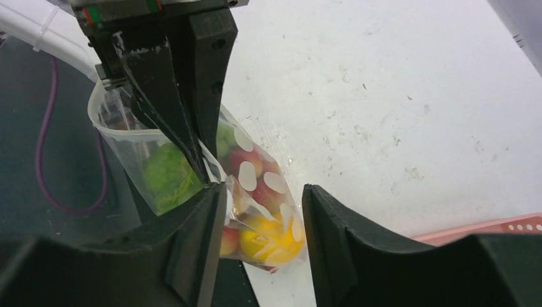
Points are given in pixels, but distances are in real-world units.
Going straight from the spot at pixel (262,261) to the spot at pixel (206,213) covers 0.201 meters.
Going straight from the spot at pixel (441,134) to the spot at pixel (44,165) covers 0.745 meters.
Going straight from the spot at pixel (154,244) to the spot at pixel (320,195) covers 0.073 meters.
The estimated depth of the spot at pixel (320,195) from the camera is 0.119 meters.
